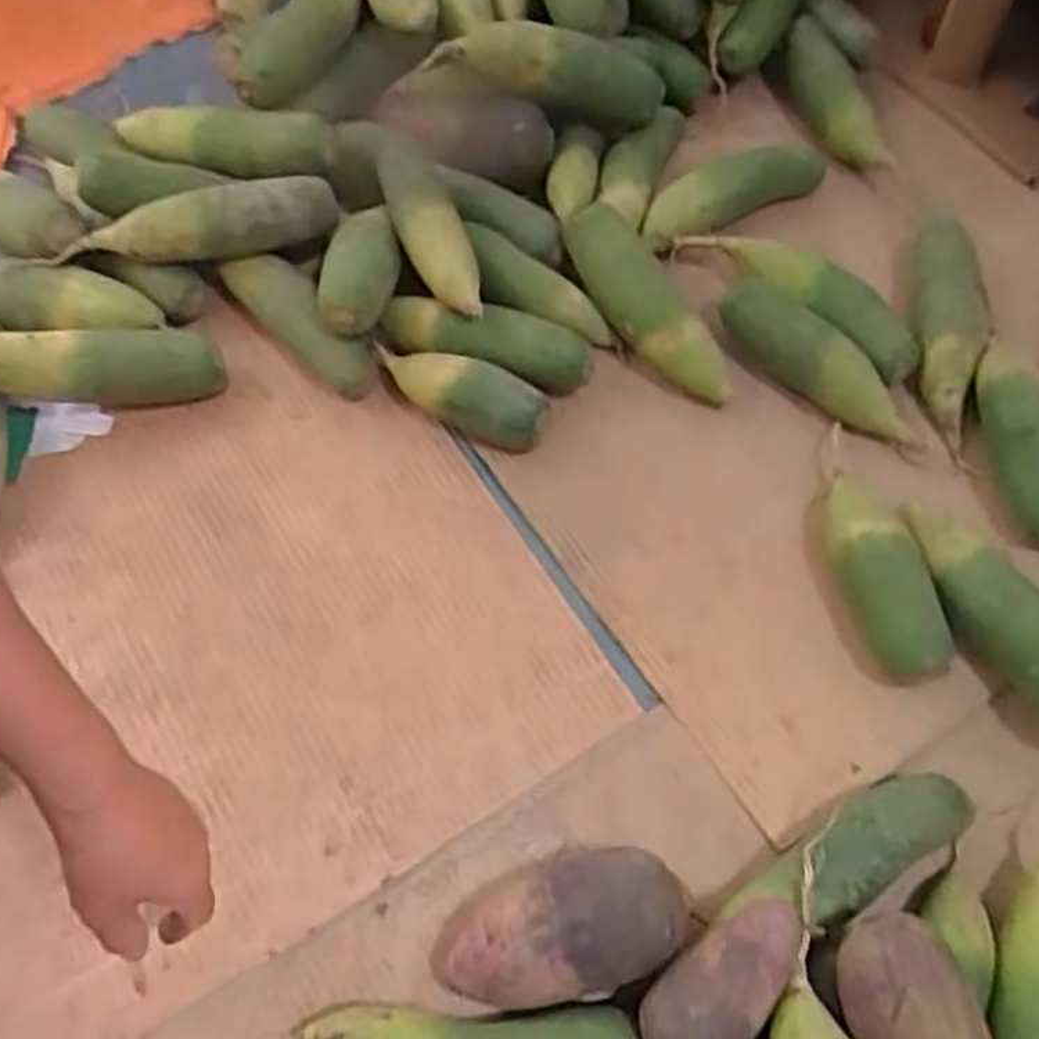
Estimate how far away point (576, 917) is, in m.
0.524
